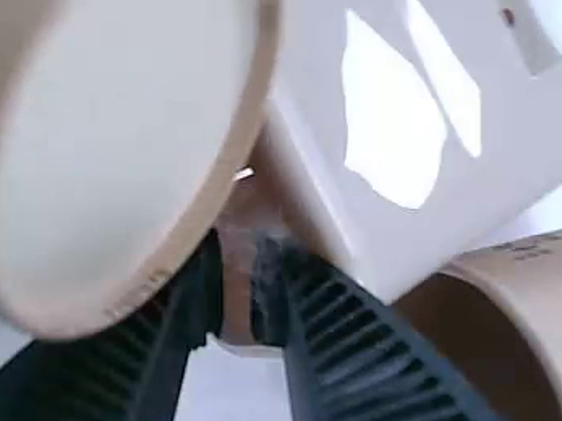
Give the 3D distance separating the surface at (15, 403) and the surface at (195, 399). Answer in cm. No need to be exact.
Straight line: 9 cm.

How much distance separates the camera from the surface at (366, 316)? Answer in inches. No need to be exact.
About 4 in.

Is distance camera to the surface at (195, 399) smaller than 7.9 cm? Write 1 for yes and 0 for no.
0

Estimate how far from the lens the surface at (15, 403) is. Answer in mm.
Approximately 93 mm.

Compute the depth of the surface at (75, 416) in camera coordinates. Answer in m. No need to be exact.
That's 0.09 m.

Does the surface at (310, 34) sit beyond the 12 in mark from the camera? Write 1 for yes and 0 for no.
0

